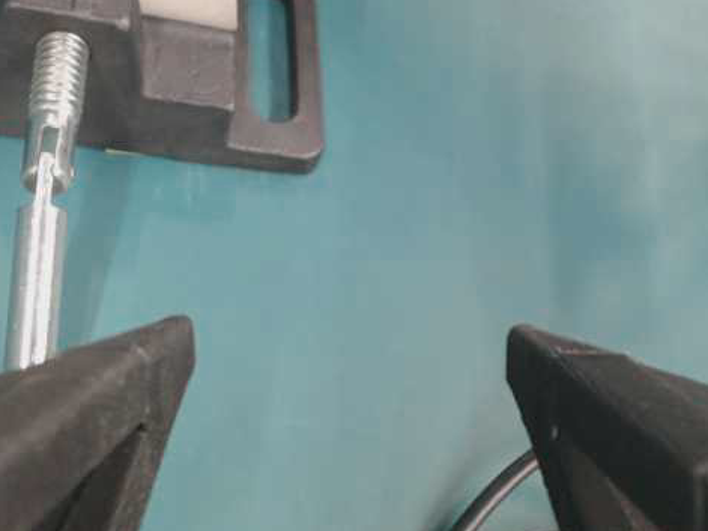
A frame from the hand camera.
(1) What's the camera's distance to the spot at pixel (x=80, y=173), in cm?
Solution: 28.2
(2) Tell me how far into the scene the spot at pixel (x=641, y=179) sits, measured from the camera. Give it in cm.
Solution: 36.0
(3) what is distance of the spot at pixel (x=217, y=257) to the camera
Give it in cm.
Solution: 28.2
(4) Tell me how far it is between the spot at pixel (x=203, y=48) and the spot at pixel (x=217, y=257). Give it in cm.
Solution: 6.3
(5) Looking at this photo, what's the depth of the spot at pixel (x=203, y=48), in cm?
Solution: 28.7
(6) What's the depth to the spot at pixel (x=387, y=334), in cm?
Solution: 28.7
(7) How far does the spot at pixel (x=275, y=193) lie from the point of view of this shot, in cm?
Solution: 30.1
